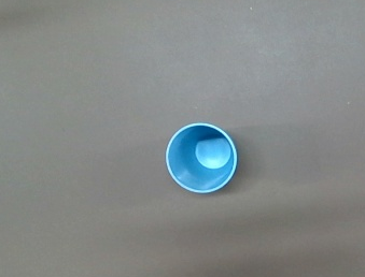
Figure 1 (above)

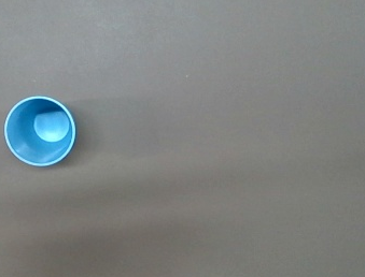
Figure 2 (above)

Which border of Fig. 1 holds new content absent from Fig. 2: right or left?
left
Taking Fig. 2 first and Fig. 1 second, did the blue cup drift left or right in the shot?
right
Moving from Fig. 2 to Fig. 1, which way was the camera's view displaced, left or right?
left
